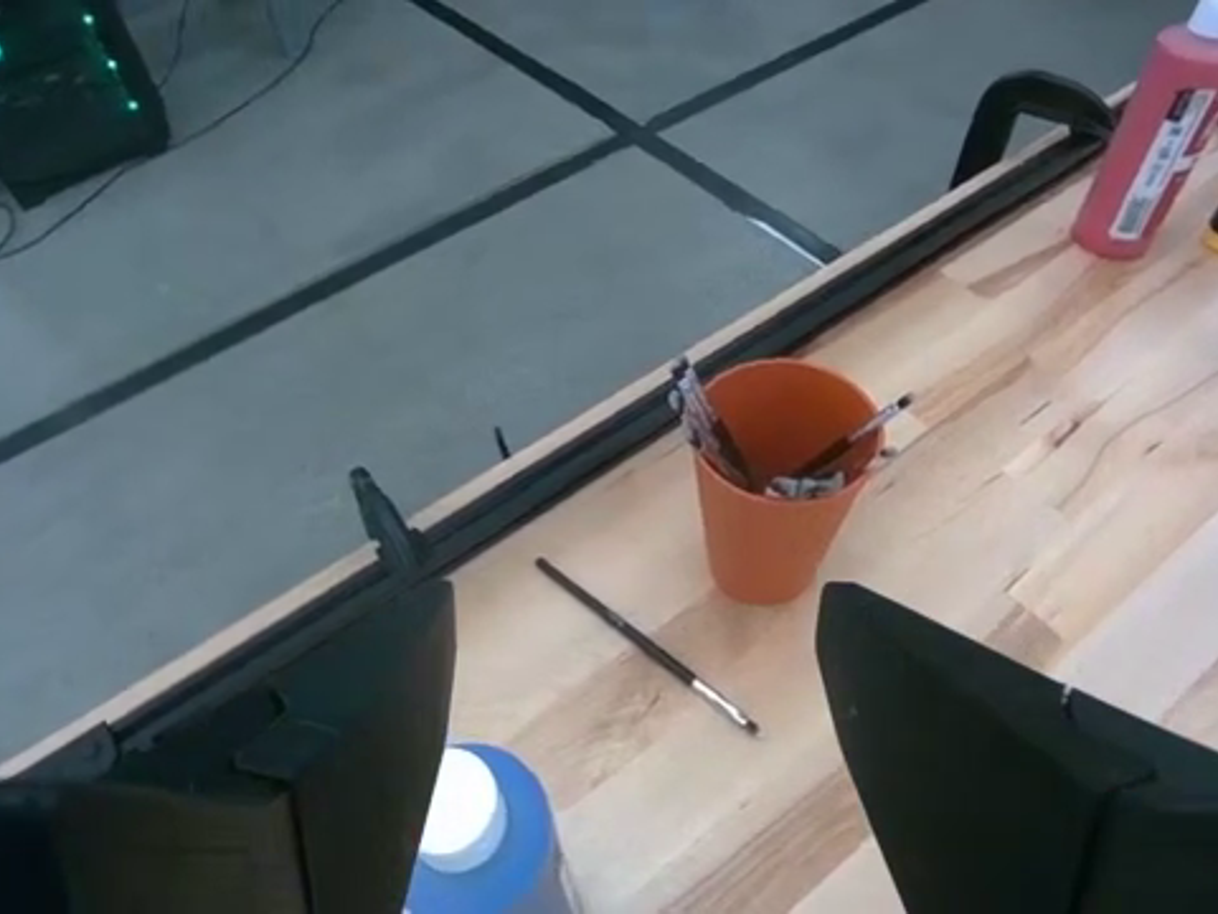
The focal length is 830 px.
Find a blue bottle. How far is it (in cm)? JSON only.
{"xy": [491, 872], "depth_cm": 22.1}
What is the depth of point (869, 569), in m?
0.426
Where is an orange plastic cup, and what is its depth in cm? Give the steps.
Location: (790, 404)
Edges: (767, 603), (801, 362)
Size in pixels = sqrt((801 - 767)**2 + (603 - 362)**2) = 243 px
Real size ~ 12.0 cm
Distance from the camera = focal length * real size / size in pixels = 830 * 12.0 / 243 = 41.0 cm
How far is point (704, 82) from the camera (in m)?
2.467
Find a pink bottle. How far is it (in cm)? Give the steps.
Location: (1201, 54)
Edges: (1128, 101), (1204, 143)
Size in pixels = sqrt((1204 - 1128)**2 + (143 - 101)**2) = 87 px
Real size ~ 4.9 cm
Distance from the camera = focal length * real size / size in pixels = 830 * 4.9 / 87 = 46.7 cm
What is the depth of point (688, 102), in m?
2.401
